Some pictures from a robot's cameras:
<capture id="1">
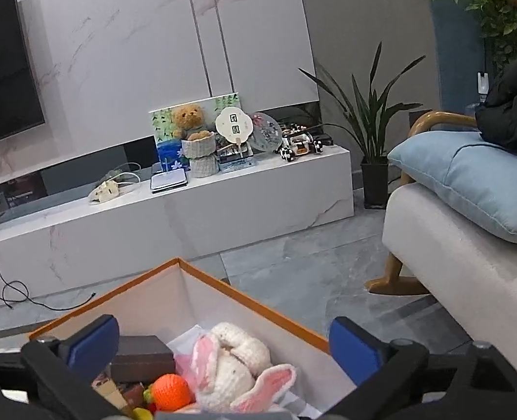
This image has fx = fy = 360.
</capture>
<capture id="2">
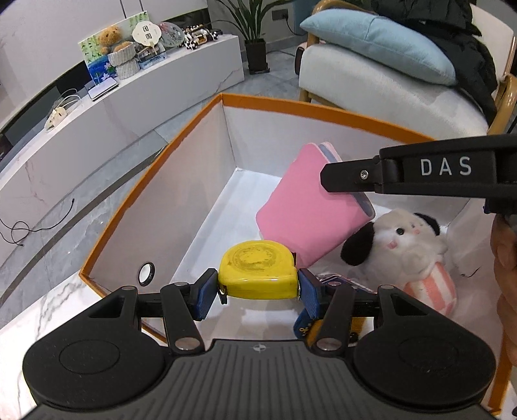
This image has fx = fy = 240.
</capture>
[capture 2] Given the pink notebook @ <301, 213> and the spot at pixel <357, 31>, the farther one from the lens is the spot at pixel <357, 31>.
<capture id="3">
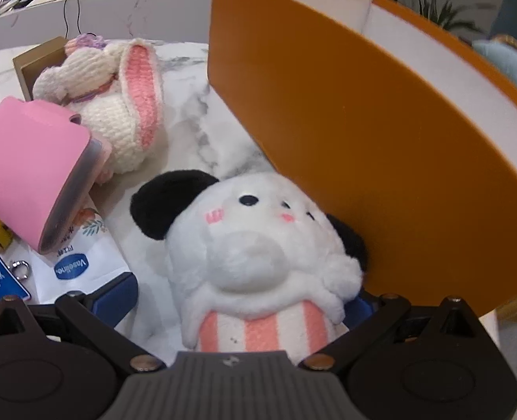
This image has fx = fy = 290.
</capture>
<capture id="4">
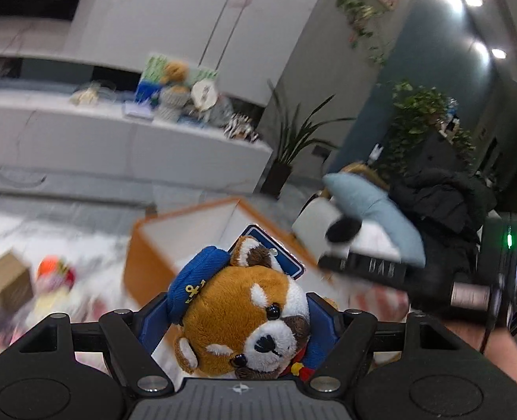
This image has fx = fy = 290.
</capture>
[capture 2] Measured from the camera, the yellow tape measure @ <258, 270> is 14.3 cm away.
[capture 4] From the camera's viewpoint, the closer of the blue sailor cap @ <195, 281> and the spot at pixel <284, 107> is the blue sailor cap @ <195, 281>.
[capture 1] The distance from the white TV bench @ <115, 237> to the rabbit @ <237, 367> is 122.1 cm.
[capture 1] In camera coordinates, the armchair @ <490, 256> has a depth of 52.4 cm.
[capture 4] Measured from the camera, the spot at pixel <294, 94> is 176.6 cm away.
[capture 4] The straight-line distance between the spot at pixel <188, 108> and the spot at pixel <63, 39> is 77.1 cm.
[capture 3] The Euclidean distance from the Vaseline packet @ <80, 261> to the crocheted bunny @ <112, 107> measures 10.0 cm.
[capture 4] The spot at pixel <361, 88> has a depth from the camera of 194.3 cm.
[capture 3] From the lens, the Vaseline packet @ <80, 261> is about 13.8 cm away.
